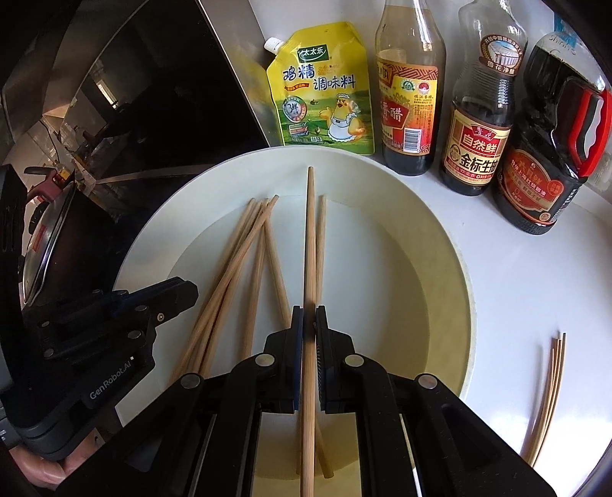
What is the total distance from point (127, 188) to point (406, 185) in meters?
0.615

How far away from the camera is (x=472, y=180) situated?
192mm

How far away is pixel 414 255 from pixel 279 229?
0.406 ft

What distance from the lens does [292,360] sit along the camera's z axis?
0.257 ft

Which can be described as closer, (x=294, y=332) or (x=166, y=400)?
(x=166, y=400)

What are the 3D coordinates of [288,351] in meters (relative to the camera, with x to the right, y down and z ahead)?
(-0.007, 0.034, 0.083)

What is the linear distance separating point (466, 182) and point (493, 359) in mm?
179

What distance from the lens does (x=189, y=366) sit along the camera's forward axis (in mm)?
177

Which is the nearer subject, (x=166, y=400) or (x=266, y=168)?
(x=166, y=400)

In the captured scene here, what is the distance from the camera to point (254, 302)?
19.1cm

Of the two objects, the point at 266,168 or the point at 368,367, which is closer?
the point at 368,367

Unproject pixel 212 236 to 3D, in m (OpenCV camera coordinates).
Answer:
(-0.102, -0.025, 0.240)

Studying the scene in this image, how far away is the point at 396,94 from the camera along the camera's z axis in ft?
0.524

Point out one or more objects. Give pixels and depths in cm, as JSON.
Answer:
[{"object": "single chopstick", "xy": [311, 237], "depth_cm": 15.5}]

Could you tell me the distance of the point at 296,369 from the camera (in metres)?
0.075

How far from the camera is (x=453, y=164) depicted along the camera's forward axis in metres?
0.198

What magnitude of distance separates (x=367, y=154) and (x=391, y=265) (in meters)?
0.167

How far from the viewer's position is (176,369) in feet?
0.577
